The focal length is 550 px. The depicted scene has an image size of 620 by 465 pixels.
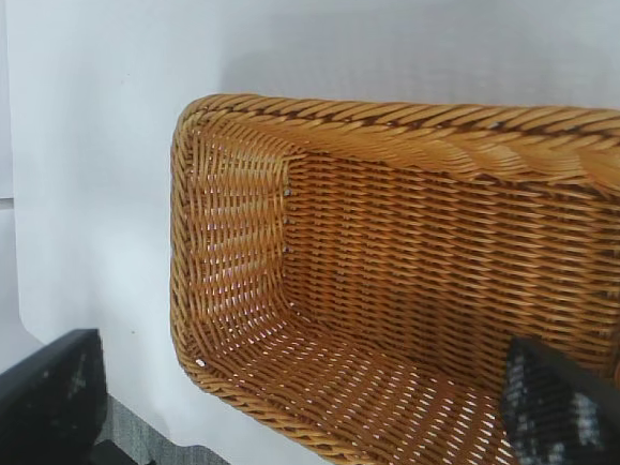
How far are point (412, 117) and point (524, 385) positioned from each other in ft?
0.49

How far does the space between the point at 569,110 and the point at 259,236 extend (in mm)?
233

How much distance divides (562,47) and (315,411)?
0.764 feet

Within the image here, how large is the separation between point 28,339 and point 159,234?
1.252ft

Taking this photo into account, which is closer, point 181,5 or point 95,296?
point 181,5

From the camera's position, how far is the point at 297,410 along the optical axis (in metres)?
0.31

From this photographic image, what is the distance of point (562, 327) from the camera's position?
0.28 meters

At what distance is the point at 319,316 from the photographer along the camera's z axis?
385mm

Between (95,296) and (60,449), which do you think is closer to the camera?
(60,449)

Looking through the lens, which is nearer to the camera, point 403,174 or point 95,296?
point 403,174

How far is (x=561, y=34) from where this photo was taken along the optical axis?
10.98 inches

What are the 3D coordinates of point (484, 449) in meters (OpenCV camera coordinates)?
(0.087, 0.109, 0.279)

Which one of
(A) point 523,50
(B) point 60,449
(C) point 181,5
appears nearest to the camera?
(B) point 60,449

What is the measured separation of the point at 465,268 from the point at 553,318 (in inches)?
2.04

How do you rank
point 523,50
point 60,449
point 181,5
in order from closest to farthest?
point 60,449, point 523,50, point 181,5

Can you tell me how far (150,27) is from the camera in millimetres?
477

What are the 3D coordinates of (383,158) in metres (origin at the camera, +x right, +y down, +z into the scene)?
(0.043, -0.043, 0.319)

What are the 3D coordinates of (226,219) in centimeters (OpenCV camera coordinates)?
(-5.6, -0.9, 36.6)

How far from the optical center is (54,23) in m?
0.57

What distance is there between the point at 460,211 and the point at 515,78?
0.249 feet

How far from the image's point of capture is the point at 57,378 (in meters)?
0.10

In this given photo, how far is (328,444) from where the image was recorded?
0.29 meters

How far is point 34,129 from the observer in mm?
621
